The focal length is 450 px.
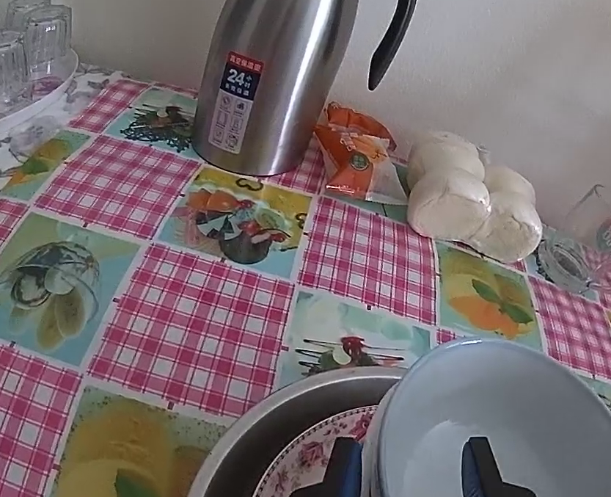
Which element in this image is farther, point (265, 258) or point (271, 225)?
point (271, 225)

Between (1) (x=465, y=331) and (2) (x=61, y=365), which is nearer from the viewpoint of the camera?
(2) (x=61, y=365)

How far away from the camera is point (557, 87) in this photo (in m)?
0.481

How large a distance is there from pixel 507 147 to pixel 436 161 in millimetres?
175

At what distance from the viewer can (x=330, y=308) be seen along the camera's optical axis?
347 mm

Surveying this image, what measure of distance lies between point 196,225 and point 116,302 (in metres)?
0.099

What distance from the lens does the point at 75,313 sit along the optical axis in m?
0.286

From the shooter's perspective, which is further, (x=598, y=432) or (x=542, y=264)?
(x=542, y=264)

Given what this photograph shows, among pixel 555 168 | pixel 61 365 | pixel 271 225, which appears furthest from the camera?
pixel 555 168

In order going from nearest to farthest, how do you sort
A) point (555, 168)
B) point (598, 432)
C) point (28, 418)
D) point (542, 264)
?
point (598, 432) → point (28, 418) → point (542, 264) → point (555, 168)

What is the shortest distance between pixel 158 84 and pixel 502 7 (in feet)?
1.382

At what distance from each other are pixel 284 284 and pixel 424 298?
125 mm

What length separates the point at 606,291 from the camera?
49.2 centimetres

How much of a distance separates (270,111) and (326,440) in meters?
0.295

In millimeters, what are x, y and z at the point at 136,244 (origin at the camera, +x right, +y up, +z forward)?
(-136, 8, 344)

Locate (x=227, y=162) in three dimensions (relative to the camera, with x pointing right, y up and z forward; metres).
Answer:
(-0.079, 0.086, 0.438)

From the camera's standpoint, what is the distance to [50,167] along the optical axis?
38.0cm

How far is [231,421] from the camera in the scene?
26.2 centimetres

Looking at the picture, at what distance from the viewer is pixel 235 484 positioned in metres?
0.182

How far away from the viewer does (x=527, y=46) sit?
1.509ft

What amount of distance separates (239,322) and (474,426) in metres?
0.198

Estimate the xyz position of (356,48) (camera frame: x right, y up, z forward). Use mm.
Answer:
(49, 244, 506)

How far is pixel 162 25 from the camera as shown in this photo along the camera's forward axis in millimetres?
515
